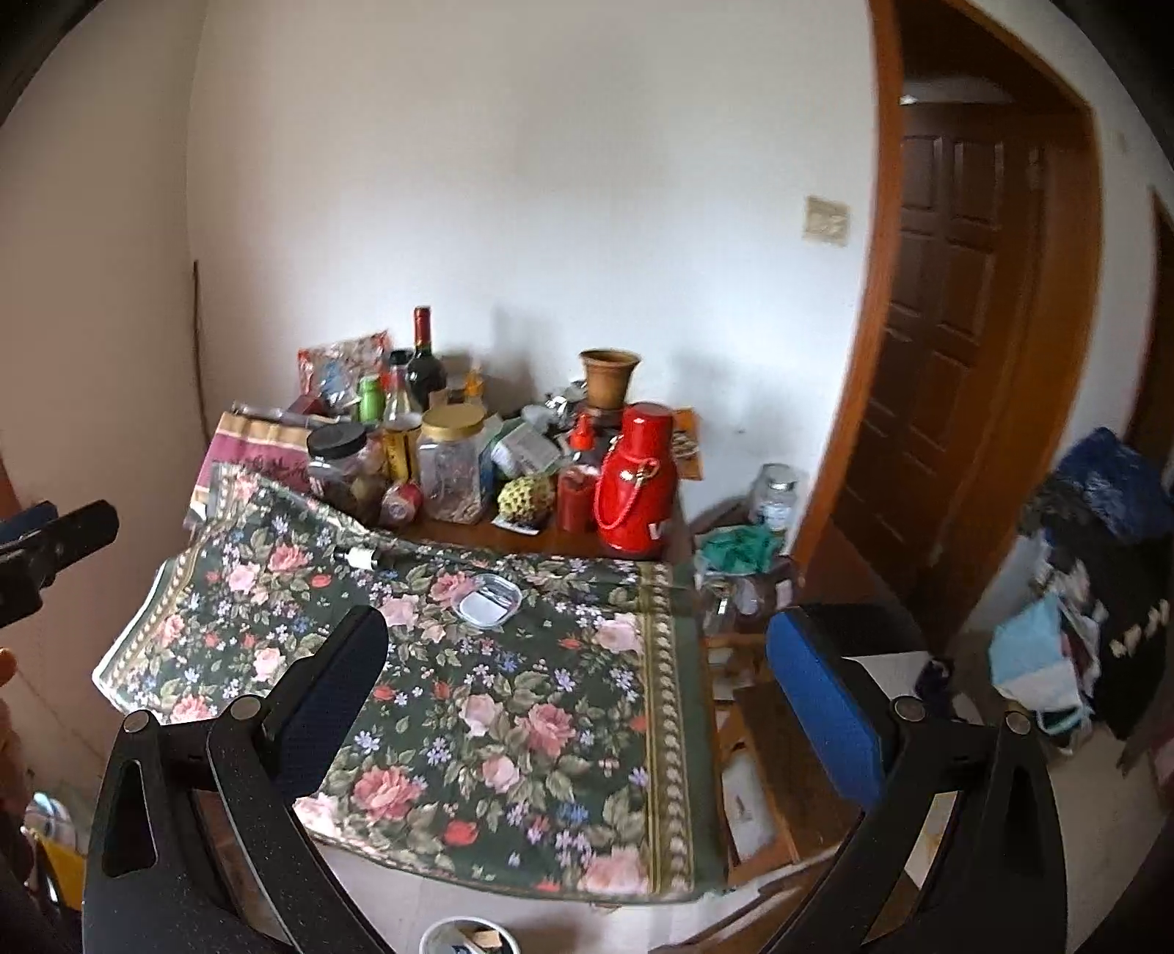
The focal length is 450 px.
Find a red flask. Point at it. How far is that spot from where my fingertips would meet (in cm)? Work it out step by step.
Where the fingertips would meet: pixel (577, 610), depth ≈ 12.9 cm
Red flask: pixel (637, 475), depth ≈ 53.3 cm
Forward = object depth − fingertip depth = 53.3 − 12.9 = 40.4 cm
Right of the fingertips ≈ 7.5 cm
Down from the fingertips ≈ -4.8 cm
Distance = √(forward² + right² + down²) = √(40.4² + 7.5² + (-4.8)²) = 41.4 cm
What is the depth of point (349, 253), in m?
0.748
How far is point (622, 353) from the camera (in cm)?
63.6
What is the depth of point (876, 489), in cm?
160.1
